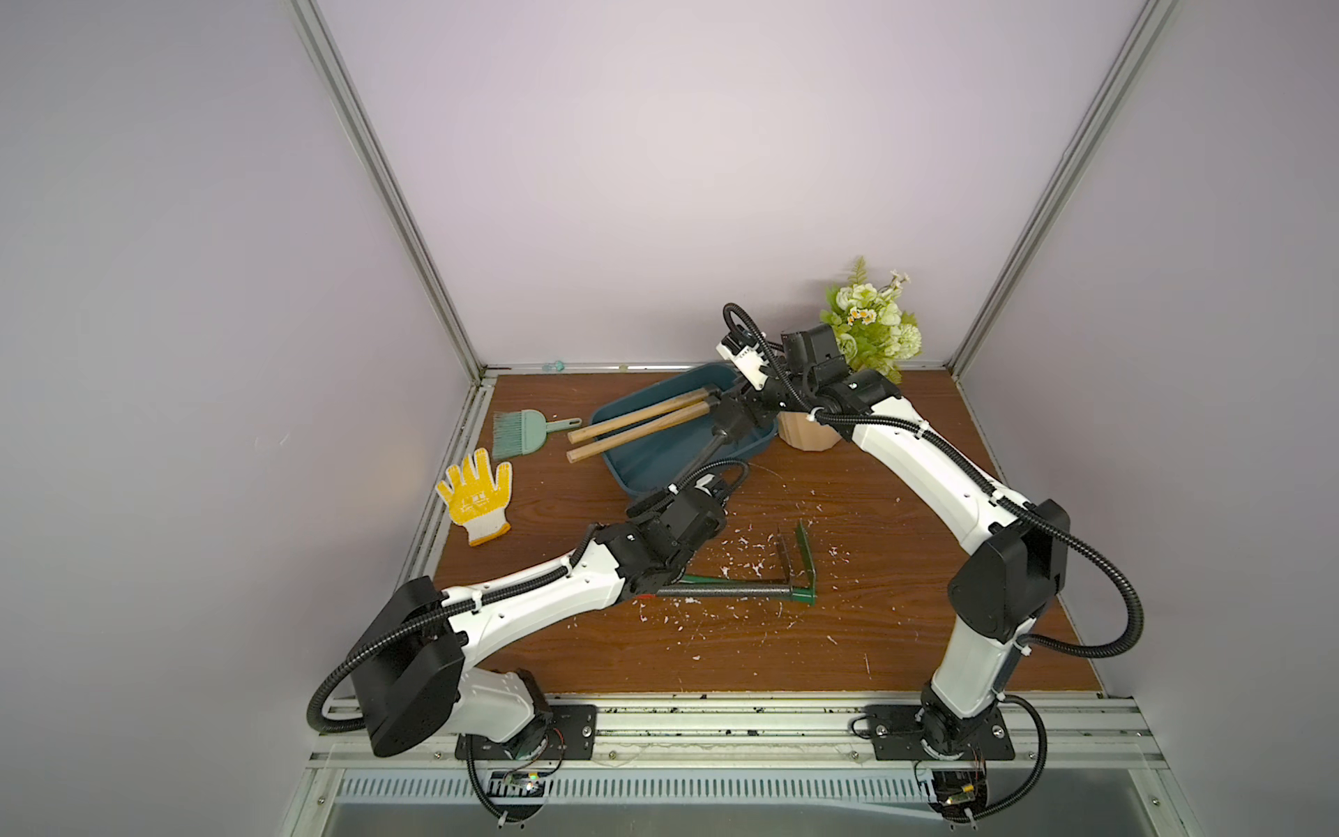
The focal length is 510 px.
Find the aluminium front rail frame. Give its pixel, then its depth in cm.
(637, 735), 76.5 cm
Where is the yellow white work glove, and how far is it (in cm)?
(478, 503), 100.1 cm
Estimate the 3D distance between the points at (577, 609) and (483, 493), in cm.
56.7
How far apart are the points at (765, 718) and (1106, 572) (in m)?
0.537
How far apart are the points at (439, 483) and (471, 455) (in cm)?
9.1
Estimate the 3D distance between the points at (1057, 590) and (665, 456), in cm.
73.5
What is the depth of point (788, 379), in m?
0.706
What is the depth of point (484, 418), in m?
1.155
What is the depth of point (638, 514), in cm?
73.4
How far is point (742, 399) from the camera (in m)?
0.724
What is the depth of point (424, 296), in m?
1.065
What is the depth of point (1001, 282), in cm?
105.2
